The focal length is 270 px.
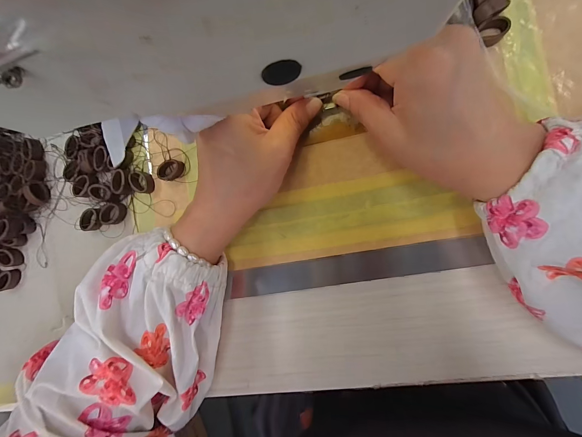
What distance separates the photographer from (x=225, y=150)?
0.522 ft

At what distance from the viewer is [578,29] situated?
182 millimetres

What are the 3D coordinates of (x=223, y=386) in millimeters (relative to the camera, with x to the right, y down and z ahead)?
(-55, 134, 222)

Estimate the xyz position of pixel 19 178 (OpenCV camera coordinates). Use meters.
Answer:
(-0.246, -0.036, 0.239)

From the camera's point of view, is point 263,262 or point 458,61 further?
point 263,262

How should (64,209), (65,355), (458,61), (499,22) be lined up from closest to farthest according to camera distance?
(458,61), (65,355), (499,22), (64,209)

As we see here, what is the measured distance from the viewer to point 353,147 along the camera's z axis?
0.673 ft

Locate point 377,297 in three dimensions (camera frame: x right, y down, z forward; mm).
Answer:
(64, 59, 211)

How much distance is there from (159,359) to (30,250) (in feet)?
0.613

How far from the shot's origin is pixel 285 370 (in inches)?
8.56

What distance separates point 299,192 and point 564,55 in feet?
0.638

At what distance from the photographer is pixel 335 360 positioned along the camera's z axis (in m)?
0.214

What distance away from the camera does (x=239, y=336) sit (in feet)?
0.735

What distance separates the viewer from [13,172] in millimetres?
241

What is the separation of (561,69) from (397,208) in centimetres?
13.7

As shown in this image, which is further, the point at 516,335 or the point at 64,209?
the point at 64,209

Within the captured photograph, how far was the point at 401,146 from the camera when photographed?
0.525ft

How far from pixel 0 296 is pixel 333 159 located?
0.330 metres

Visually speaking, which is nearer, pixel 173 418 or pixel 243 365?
pixel 173 418

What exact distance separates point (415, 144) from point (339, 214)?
7.2 centimetres

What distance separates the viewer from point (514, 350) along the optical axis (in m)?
0.194

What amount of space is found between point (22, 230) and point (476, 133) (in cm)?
35.5

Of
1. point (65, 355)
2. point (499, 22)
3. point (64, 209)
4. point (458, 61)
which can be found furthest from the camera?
point (64, 209)
